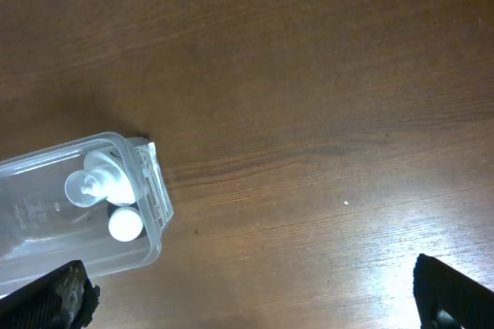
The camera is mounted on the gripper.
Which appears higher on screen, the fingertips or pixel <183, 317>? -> The fingertips
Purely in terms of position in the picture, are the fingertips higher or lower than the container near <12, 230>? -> Lower
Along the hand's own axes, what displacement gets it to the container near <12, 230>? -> Left by 30.7 centimeters; down by 18.6 centimeters; forward by 27.0 centimeters
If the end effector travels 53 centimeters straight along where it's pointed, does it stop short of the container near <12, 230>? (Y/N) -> N
